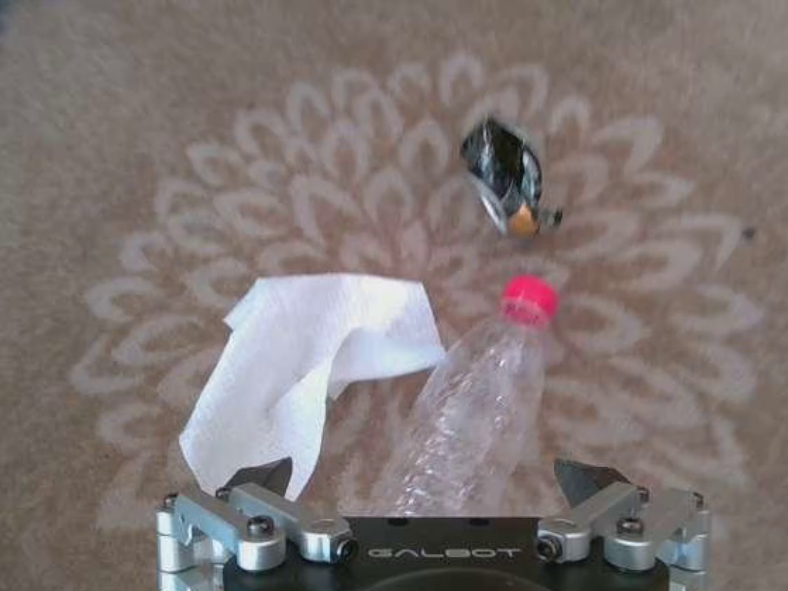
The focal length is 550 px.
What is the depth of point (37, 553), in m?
0.329
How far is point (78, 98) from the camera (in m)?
0.468
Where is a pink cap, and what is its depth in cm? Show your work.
Location: (527, 296)
Edges: (502, 299), (557, 299)
Apparent size = 557 - 502 = 55 px
Actual size ≈ 3.1 cm
Depth = focal length * actual size / apparent size = 550 * 3.1 / 55 = 31.0 cm
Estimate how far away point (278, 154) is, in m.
0.423
